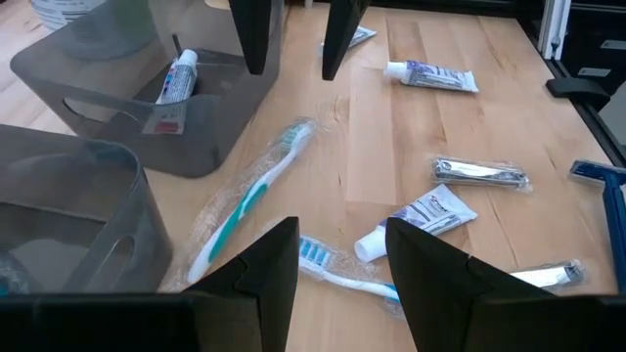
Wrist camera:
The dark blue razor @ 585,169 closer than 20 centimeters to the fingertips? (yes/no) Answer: no
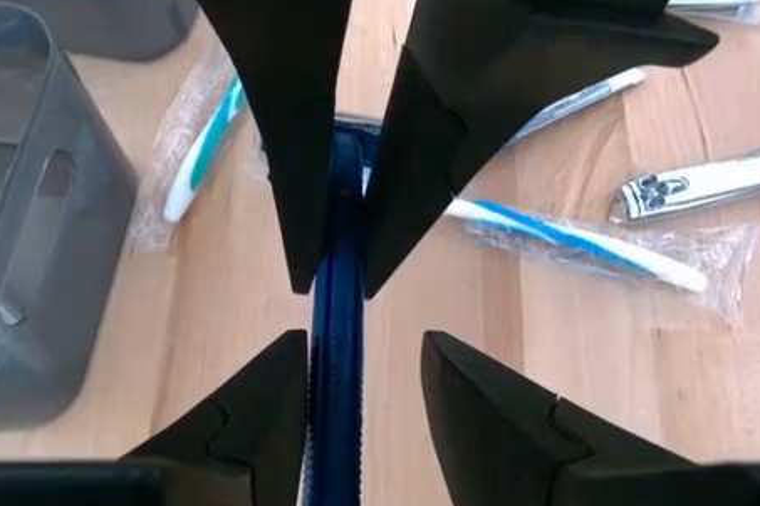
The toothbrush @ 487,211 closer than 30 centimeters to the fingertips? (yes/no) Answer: yes
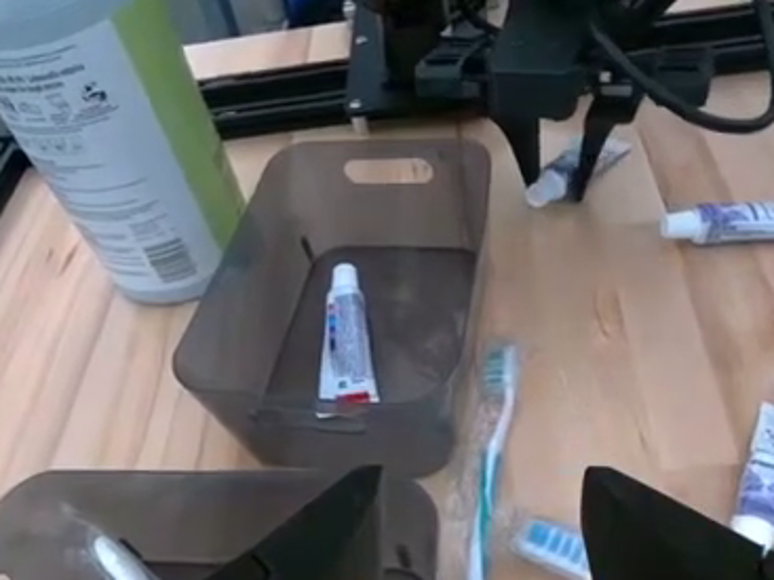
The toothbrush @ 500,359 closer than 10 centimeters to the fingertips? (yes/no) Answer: no
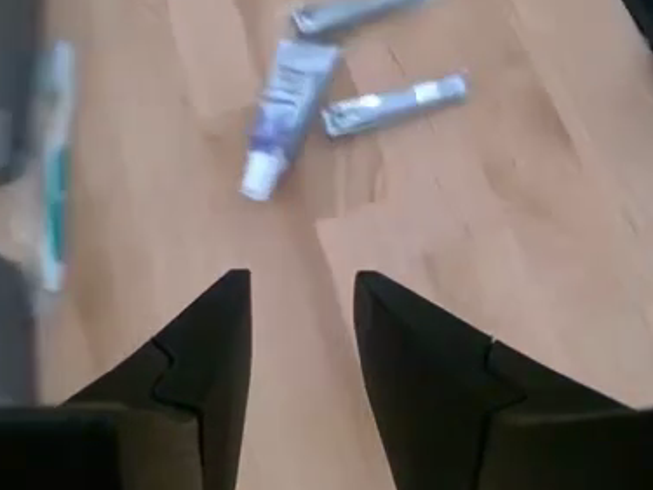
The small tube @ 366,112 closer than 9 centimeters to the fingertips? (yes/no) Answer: no
